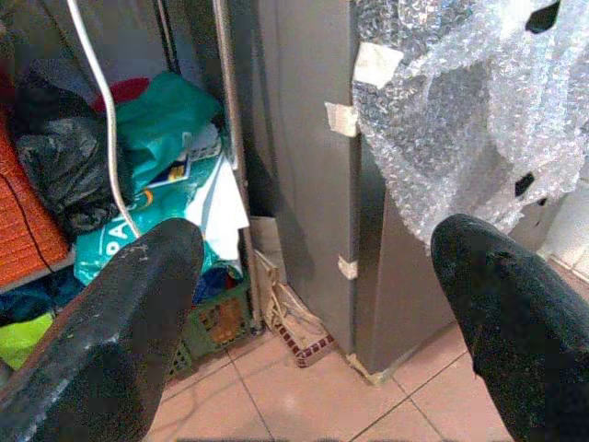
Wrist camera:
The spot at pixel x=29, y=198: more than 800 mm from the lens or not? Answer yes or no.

no

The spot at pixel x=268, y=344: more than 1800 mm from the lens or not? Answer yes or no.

no

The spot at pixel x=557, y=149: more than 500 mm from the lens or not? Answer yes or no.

no

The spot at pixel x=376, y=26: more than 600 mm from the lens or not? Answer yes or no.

no

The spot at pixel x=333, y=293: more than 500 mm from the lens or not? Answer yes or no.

yes

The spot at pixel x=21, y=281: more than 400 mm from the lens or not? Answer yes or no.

yes

